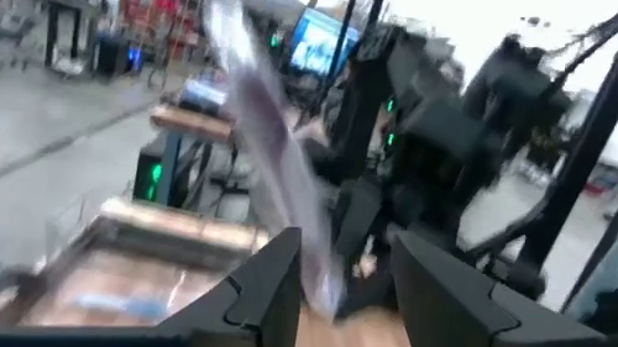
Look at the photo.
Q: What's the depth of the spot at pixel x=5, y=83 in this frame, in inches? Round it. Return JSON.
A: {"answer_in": 171}
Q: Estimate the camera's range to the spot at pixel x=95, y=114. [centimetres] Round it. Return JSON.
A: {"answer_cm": 423}
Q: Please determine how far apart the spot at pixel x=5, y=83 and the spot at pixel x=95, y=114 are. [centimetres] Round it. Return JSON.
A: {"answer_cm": 110}
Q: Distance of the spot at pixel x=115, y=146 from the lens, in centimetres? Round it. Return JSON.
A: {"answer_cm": 360}
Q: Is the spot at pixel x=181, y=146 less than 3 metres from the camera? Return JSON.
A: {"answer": true}
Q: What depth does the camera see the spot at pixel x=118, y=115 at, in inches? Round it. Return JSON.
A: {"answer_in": 175}
